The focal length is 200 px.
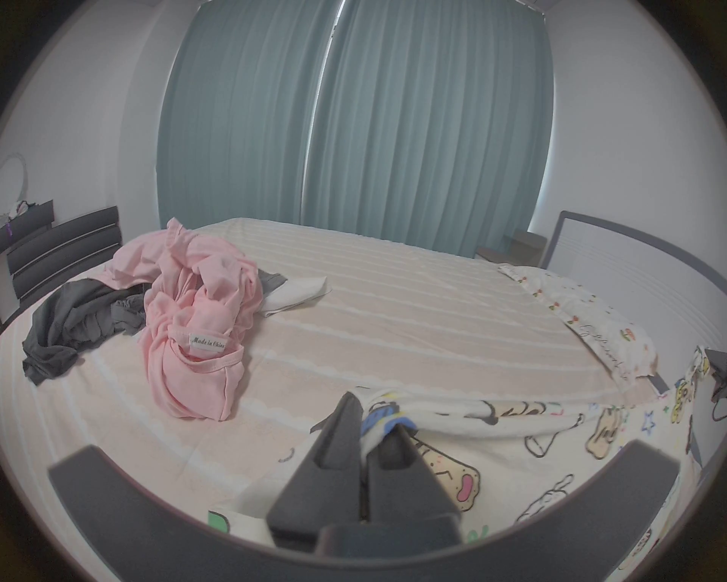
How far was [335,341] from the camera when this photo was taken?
0.947ft

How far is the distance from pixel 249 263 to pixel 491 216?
1.53 metres

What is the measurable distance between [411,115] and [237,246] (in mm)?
1239

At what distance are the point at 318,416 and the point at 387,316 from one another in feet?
0.75

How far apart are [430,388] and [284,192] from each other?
1414 mm

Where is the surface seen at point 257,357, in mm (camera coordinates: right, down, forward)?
(-138, 87, 232)

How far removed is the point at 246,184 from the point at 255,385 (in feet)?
5.09

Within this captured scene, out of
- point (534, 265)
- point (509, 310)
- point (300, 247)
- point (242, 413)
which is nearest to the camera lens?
point (242, 413)

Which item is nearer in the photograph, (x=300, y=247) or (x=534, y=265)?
(x=300, y=247)

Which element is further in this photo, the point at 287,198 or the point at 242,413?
the point at 287,198

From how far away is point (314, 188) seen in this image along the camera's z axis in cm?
120.5

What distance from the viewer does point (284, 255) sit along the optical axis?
1.921 ft

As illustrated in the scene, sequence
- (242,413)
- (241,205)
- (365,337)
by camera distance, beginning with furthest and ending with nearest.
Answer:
(241,205), (365,337), (242,413)

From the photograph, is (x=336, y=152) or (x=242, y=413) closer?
(x=242, y=413)

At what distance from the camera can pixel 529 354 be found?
1.020 ft

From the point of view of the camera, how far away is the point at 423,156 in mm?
1056

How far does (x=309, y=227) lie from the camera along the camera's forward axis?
1029 mm

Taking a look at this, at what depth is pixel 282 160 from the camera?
3.640 feet

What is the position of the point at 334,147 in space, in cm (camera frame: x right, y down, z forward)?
(-17.7, -91.7, 107.2)

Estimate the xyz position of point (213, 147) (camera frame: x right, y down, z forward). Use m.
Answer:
(-1.177, -1.137, 1.093)

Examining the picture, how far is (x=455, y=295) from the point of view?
0.52 m

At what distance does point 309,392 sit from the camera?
0.20 m

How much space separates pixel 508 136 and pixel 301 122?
1397mm
